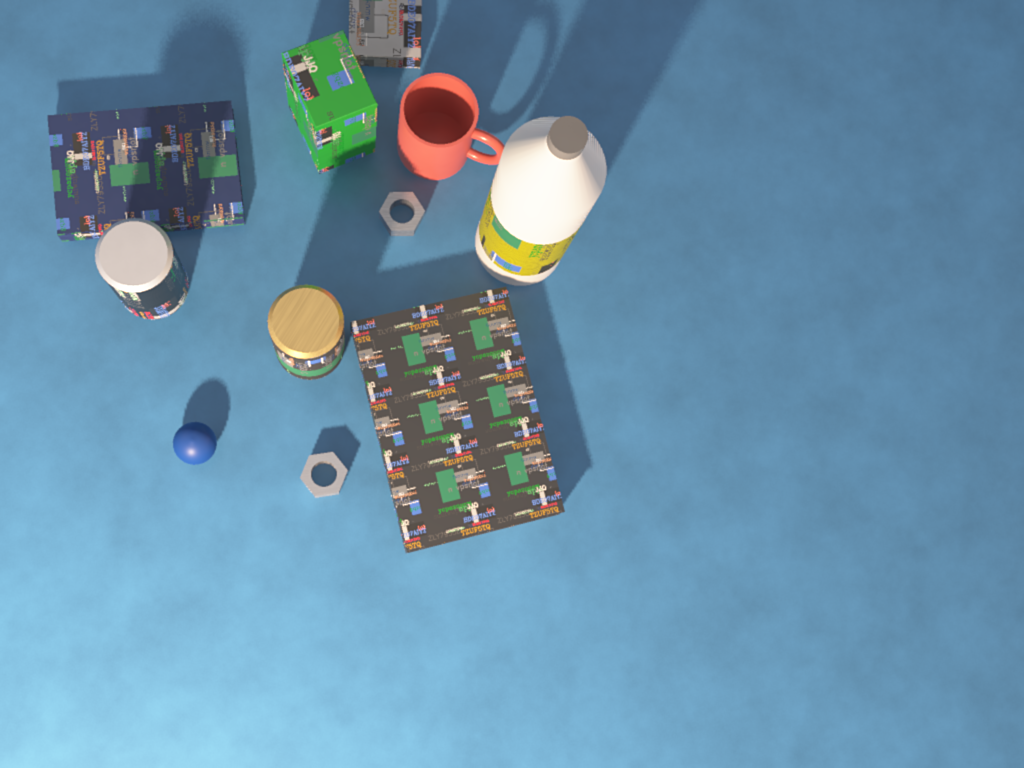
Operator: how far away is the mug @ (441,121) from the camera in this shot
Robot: 1.33 m
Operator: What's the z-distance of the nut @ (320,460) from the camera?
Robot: 1.25 m
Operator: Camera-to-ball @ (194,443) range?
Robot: 1.22 m
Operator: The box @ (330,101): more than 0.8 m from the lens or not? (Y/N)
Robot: Y
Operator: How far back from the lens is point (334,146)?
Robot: 1.25 m
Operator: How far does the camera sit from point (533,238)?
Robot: 1.15 m
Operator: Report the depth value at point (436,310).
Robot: 1.27 m
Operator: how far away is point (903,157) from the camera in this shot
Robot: 1.39 m
